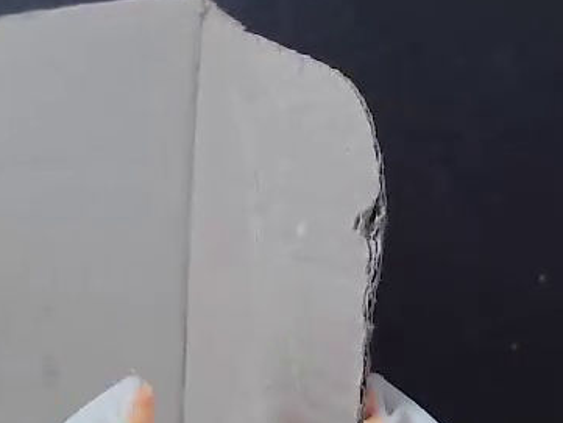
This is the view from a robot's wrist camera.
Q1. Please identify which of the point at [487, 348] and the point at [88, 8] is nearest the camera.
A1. the point at [88, 8]

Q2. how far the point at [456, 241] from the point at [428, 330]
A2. approx. 29 millimetres

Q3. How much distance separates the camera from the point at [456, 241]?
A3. approx. 266 millimetres

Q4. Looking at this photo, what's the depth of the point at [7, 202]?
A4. approx. 200 millimetres

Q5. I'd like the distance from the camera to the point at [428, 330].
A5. approx. 262 millimetres

